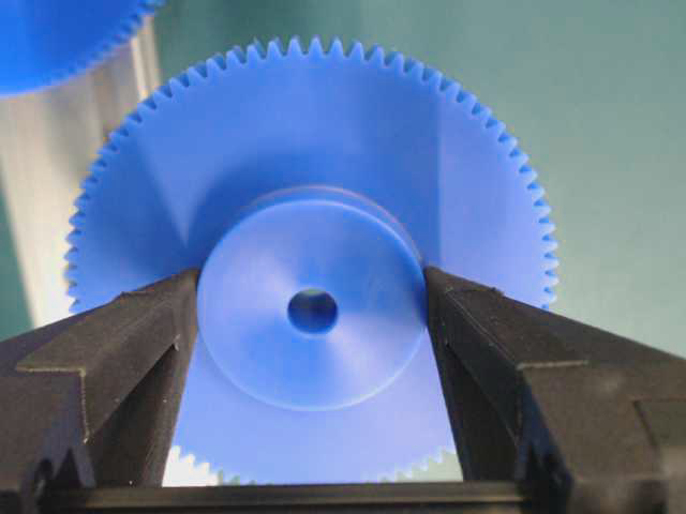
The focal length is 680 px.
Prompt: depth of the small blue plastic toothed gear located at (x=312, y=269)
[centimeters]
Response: The camera is 15.9 centimeters from the small blue plastic toothed gear located at (x=312, y=269).

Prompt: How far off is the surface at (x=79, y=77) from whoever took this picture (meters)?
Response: 0.271 meters, roughly.

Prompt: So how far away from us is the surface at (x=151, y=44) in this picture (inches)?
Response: It's 10.8 inches away.

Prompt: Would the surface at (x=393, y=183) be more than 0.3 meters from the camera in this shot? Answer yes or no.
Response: no

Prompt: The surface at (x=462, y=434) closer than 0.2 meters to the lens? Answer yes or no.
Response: yes

